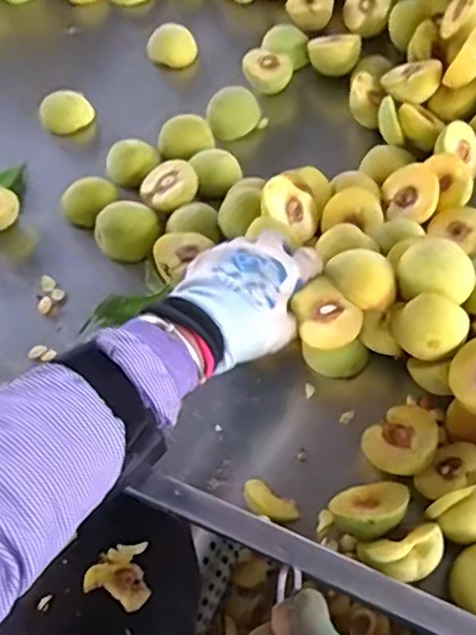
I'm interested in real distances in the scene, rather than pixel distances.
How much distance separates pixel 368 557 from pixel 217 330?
7.17 inches

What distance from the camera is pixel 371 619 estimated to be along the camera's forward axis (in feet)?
2.081

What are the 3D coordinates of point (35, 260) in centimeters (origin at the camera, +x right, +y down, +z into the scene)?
(-18.2, -4.7, 61.2)

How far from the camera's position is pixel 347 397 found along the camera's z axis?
53.2 cm

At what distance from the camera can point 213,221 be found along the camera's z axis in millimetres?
589

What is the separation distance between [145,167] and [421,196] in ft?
0.901

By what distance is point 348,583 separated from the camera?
0.363 m

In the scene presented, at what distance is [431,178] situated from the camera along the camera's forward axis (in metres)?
0.559

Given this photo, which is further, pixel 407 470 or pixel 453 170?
pixel 453 170

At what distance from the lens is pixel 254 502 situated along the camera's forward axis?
1.443ft

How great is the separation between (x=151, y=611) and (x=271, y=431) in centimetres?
17.6

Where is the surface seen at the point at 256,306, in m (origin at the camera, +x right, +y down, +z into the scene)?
(0.015, -0.006, 0.418)

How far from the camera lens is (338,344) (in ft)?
1.560

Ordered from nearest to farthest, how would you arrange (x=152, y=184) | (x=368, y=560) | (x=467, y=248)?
1. (x=368, y=560)
2. (x=467, y=248)
3. (x=152, y=184)

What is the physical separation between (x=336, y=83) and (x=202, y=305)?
44.9 centimetres

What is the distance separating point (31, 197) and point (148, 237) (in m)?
0.140

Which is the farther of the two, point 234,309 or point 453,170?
point 453,170

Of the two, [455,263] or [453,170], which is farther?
[453,170]

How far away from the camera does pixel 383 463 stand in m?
0.427

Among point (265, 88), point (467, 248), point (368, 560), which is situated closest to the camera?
point (368, 560)

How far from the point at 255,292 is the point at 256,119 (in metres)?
0.318

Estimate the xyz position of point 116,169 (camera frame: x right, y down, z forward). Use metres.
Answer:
(-0.112, -0.138, 0.641)

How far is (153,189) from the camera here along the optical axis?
1.998 feet
